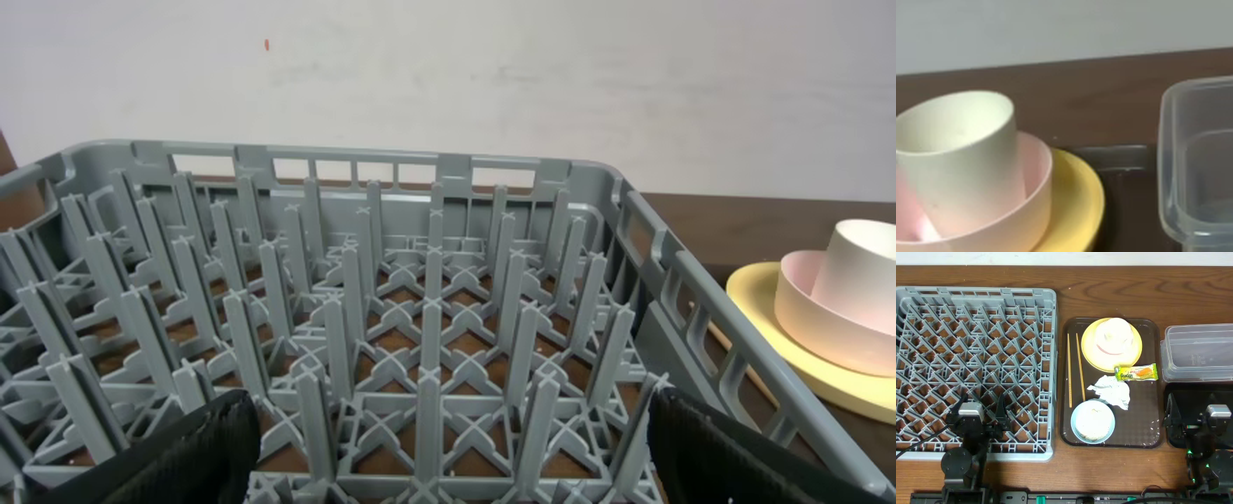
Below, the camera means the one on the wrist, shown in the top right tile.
How far is the cup located at (954, 156) located from pixel (961, 203)?
Answer: 3.3 cm
More than 30 cm between the camera and pixel (913, 98)? Return a boolean.
Answer: true
Give me the depth of the cup located at (954, 156).
Answer: 31.5 cm
Say how far pixel (1074, 80) is from the pink bowl located at (1027, 223).
Answer: 27.6 cm
